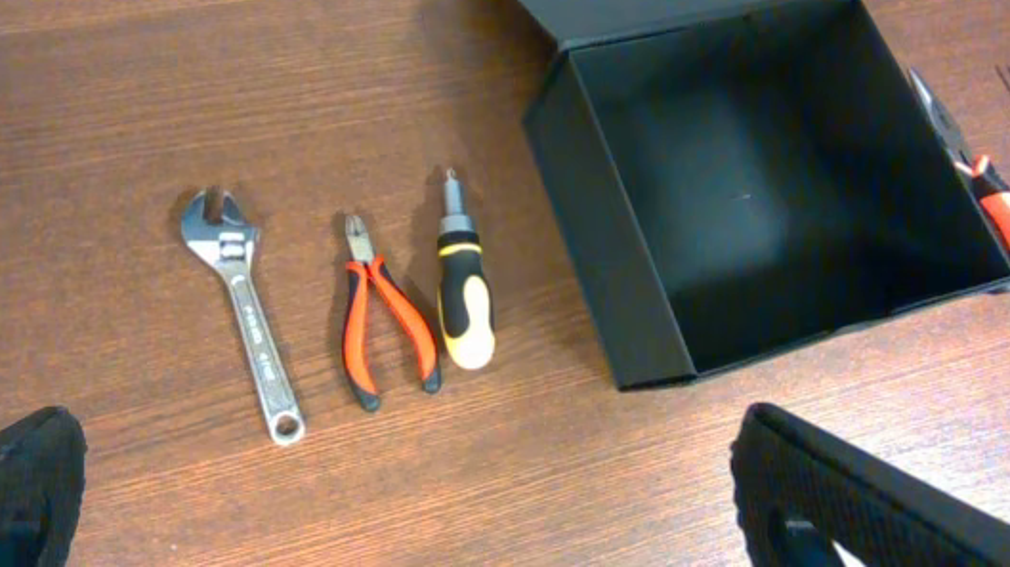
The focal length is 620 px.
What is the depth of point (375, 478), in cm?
33.2
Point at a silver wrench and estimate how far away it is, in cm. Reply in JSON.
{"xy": [220, 241], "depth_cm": 35.0}
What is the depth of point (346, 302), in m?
0.359
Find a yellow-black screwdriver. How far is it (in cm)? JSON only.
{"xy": [466, 308], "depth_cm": 33.6}
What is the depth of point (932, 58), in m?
0.465
